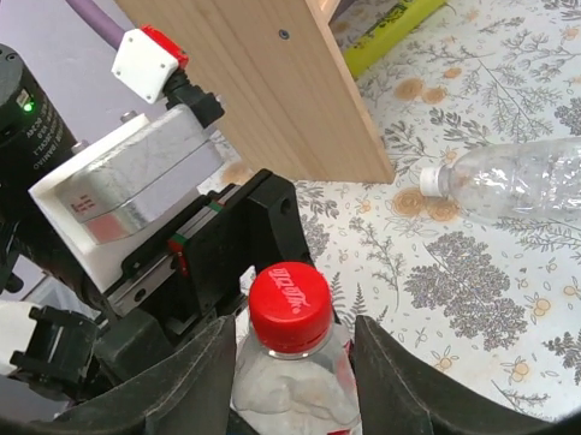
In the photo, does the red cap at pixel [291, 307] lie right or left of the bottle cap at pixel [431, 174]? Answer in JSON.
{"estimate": "left"}
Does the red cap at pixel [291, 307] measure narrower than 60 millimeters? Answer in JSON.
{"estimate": true}
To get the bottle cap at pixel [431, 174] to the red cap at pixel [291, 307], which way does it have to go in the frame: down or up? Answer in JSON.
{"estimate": "down"}
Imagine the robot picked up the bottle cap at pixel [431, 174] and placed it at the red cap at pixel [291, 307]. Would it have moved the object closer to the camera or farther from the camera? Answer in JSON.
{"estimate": "closer"}
